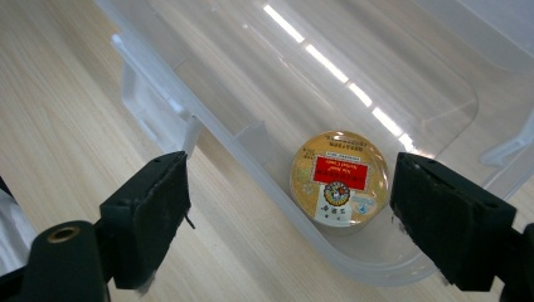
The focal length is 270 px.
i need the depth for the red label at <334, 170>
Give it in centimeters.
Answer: 19.6 centimeters
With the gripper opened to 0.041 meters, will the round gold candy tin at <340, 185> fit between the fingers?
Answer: nope
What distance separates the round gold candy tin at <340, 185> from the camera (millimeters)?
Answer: 193 millimeters
